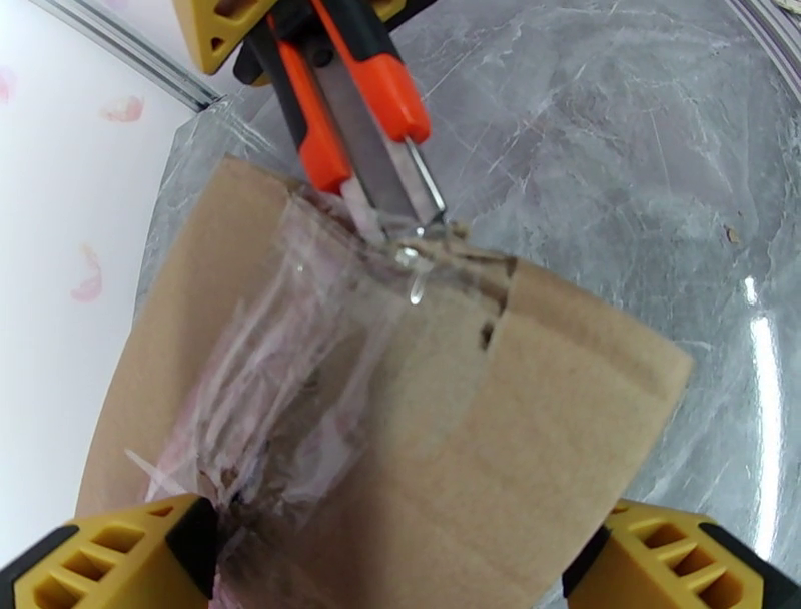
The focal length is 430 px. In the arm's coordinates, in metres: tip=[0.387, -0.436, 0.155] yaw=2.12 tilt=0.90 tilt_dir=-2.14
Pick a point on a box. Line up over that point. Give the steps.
Box: at (450, 430)
Going straight down, the gripper lands at: (401, 520)
Error right in the image ~ 0.021 m
Error up in the image ~ 0.021 m
Image right, in the arm's axes = (cos(yaw), sin(yaw)) = (cos(2.12), sin(2.12)) = (-0.522, 0.853)
Image up, in the arm's axes = (-sin(yaw), cos(yaw)) = (-0.853, -0.522)
Move = error right * image right + error up * image up = 0.021 * (-0.522, 0.853) + 0.021 * (-0.853, -0.522) = (-0.029, 0.007) m
Goal = tip + move = (0.387, -0.436) + (-0.029, 0.007) = (0.358, -0.429) m
Length of the move = sqrt((-0.029)**2 + 0.007**2) = 0.030 m
Lined up before moving (within 0.02 m)? 0.030 >= 0.02, so no
